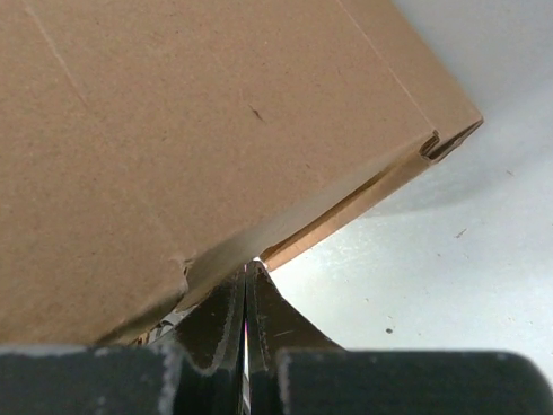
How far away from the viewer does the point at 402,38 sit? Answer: 16.8 cm
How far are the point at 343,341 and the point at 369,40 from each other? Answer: 18.5 cm
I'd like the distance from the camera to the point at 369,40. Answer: 15.3 cm
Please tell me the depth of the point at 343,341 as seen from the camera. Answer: 27.4 cm
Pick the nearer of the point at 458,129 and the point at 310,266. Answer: The point at 458,129
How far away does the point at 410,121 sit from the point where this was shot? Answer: 14.7 cm
